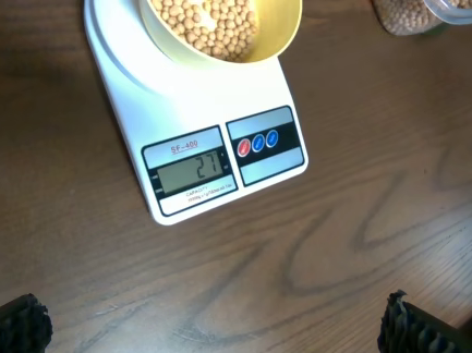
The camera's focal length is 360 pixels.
Determine the displacement, expressed in the gripper frame, that brings the fingertips to the yellow bowl at column 269, row 47.
1.5 inches right, 2.2 inches up, 8.3 inches forward
How far must I translate sideways so my jaws align with the scale at column 208, row 121?
0.3 inches left
how much further forward from the fingertips to the scale at column 208, row 121
Roughly 8.2 inches
